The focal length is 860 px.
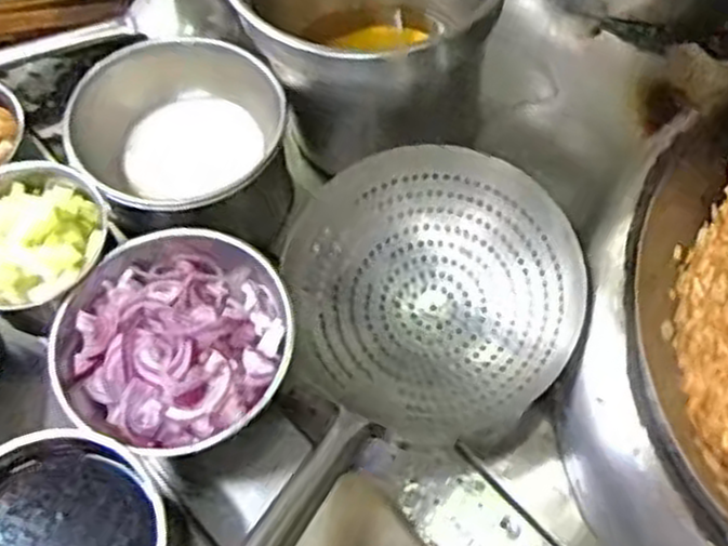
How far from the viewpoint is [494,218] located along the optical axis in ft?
2.429

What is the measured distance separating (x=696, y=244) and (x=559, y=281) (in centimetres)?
12.4

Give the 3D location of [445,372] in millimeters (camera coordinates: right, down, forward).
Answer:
(69, 83, 713)

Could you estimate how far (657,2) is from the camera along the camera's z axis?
90.2 centimetres

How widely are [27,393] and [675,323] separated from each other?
524 millimetres

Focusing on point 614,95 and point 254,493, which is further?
point 614,95

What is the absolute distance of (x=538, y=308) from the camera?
707mm

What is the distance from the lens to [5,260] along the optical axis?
705mm

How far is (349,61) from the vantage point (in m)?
0.720

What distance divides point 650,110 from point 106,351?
0.573 metres

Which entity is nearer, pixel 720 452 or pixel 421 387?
pixel 720 452

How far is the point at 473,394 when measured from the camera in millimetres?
689

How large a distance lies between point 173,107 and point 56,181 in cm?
12.8

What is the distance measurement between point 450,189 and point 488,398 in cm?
18.5

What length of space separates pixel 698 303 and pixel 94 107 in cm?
53.1

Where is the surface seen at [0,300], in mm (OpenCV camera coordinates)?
(-269, 21, 687)

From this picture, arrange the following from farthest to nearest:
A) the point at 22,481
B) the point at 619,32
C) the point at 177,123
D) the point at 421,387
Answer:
the point at 619,32
the point at 177,123
the point at 421,387
the point at 22,481

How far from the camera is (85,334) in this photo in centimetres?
66.1

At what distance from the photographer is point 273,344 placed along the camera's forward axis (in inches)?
26.10

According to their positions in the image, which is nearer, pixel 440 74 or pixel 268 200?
pixel 440 74

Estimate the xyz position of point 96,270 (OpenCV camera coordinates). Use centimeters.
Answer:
(-20.1, -0.1, 69.1)

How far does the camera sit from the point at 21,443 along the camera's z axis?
63.5cm

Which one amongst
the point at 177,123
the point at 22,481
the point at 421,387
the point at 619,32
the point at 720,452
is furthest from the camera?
the point at 619,32
